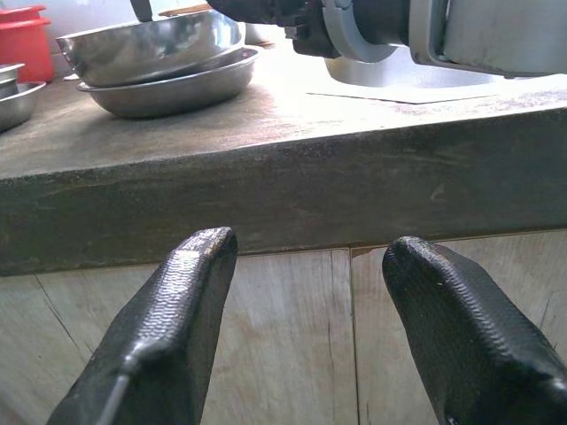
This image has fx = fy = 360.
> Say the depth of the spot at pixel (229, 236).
4 in
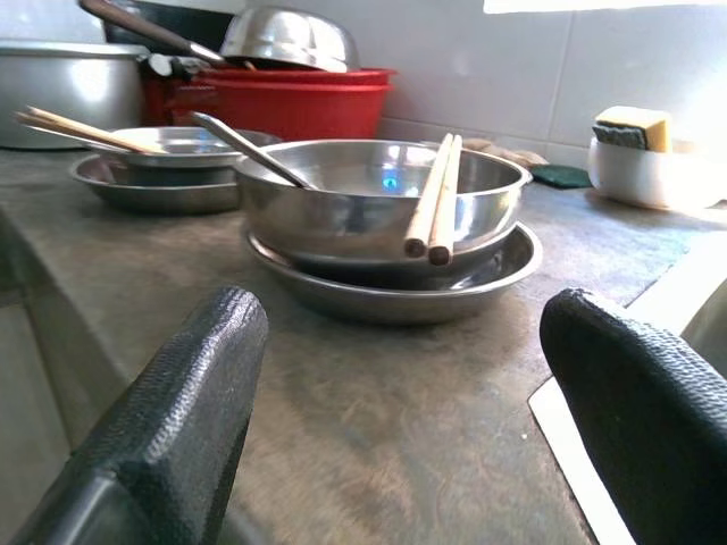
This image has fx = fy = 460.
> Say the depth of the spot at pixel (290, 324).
9 in
